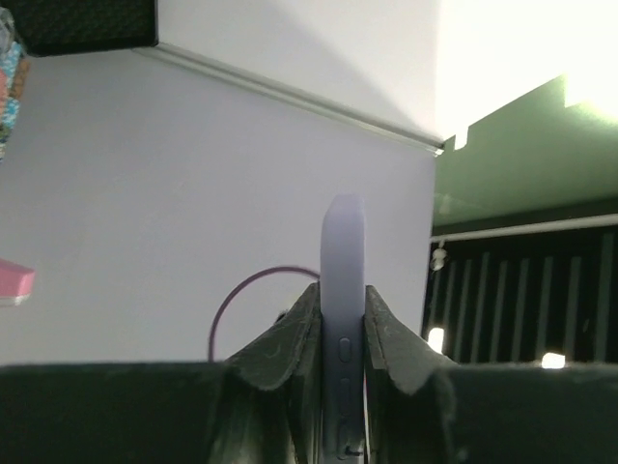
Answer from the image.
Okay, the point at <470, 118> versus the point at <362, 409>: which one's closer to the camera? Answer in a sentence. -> Of the point at <470, 118> and the point at <362, 409>, the shallower in depth is the point at <362, 409>.
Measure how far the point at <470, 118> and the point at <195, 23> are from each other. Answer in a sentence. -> Measured point to point, the point at <470, 118> and the point at <195, 23> are 61.0cm apart.
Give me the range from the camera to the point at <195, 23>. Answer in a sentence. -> The range from the camera to the point at <195, 23> is 77.9cm.
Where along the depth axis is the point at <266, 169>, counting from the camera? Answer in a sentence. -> From where the picture was taken, the point at <266, 169> is about 92.9cm away.
